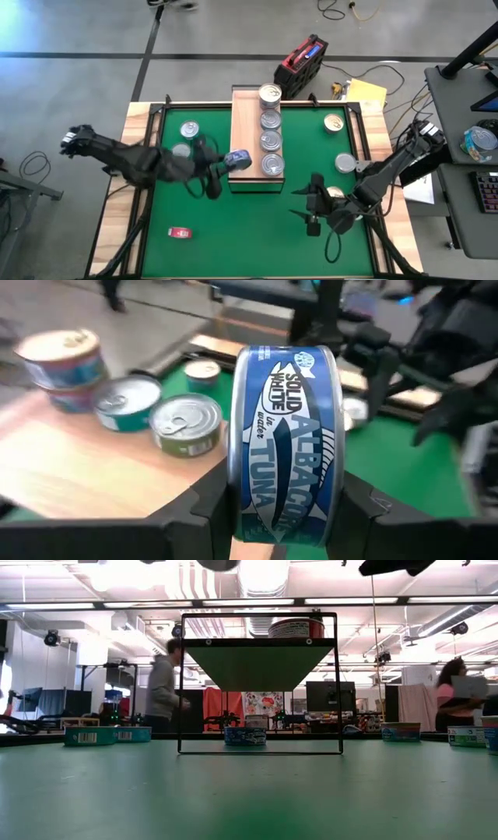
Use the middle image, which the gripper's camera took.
gripper opening for the tuna tin at (284, 439) (centimeters): 3.3
the tuna tin at (284, 439) length (centimeters): 6.5
range to the tuna tin at (284, 439) (centimeters): 7.1
